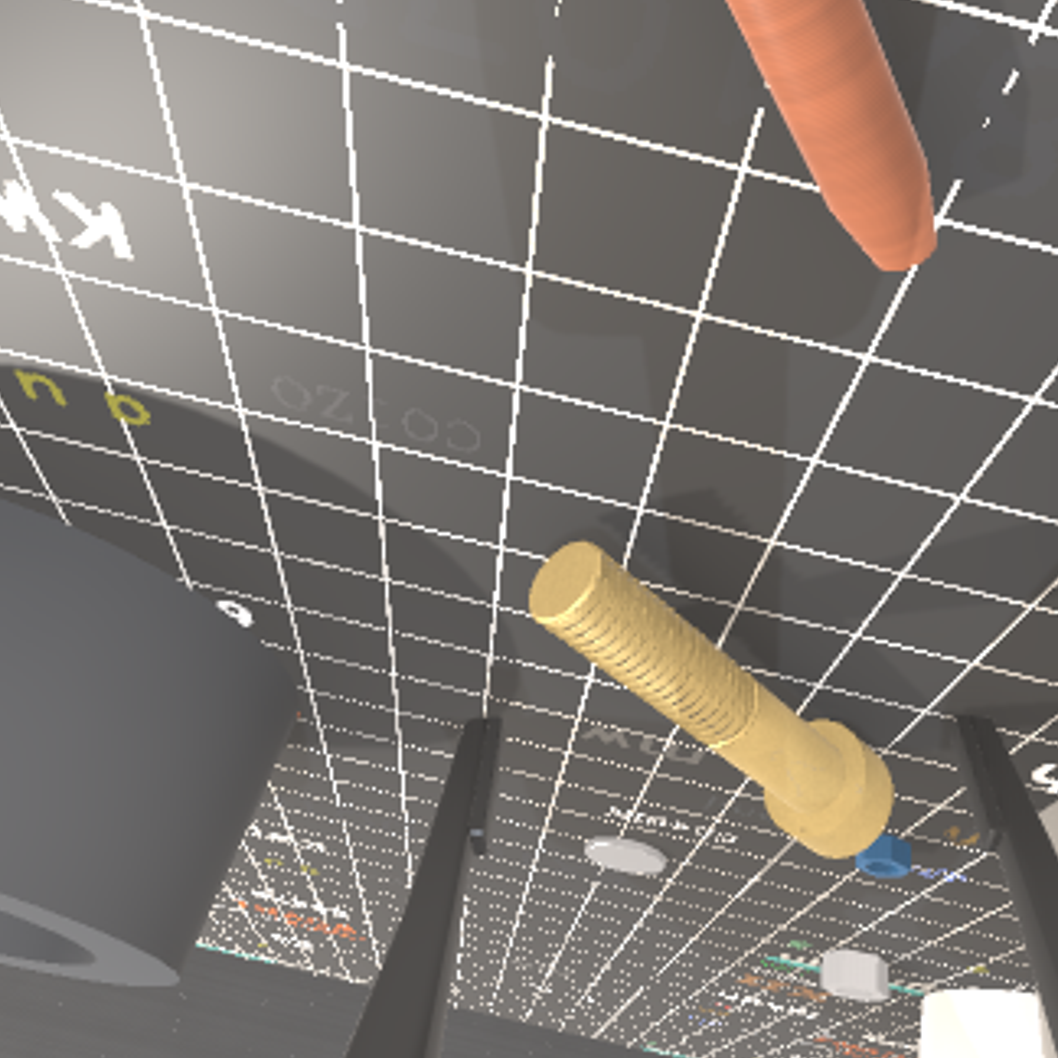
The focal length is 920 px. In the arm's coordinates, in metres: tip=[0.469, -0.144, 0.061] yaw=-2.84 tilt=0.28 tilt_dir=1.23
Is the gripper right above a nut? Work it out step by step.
Nut: at (886, 857)
Where the gripper would land: (733, 681)
Offset right in the picture ≈ 0.034 m
Offset up in the picture ≈ -0.056 m
Picture right, in the arm's axes = (cos(yaw), sin(yaw)) = (cos(-2.84), sin(-2.84)) = (-0.955, -0.297)
Picture up, in the arm's axes = (-sin(yaw), cos(yaw)) = (0.297, -0.955)
Move = offset right * picture right + offset up * picture up = 0.034 * (-0.955, -0.297) + (-0.056) * (0.297, -0.955) = (-0.049, 0.043) m
Target = tip + move = (0.469, -0.144) + (-0.049, 0.043) = (0.420, -0.101) m
Length of the move = sqrt((-0.049)^2 + 0.043^2) = 0.065 m
Lined up (within 0.02 m)? 0.065 >= 0.02, so no
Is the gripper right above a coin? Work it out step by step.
Coin: at (625, 857)
Where the gripper would land: (733, 681)
Offset right in the picture ≈ -0.021 m
Offset up in the picture ≈ -0.094 m
Picture right, in the arm's axes = (cos(yaw), sin(yaw)) = (cos(-2.84), sin(-2.84)) = (-0.955, -0.297)
Picture up, in the arm's axes = (-sin(yaw), cos(yaw)) = (0.297, -0.955)
Move = offset right * picture right + offset up * picture up = -0.021 * (-0.955, -0.297) + (-0.094) * (0.297, -0.955) = (-0.008, 0.096) m
Target = tip + move = (0.469, -0.144) + (-0.008, 0.096) = (0.461, -0.048) m
Length of the move = sqrt((-0.008)^2 + 0.096^2) = 0.096 m
Lined up (within 0.02 m)? 0.096 >= 0.02, so no
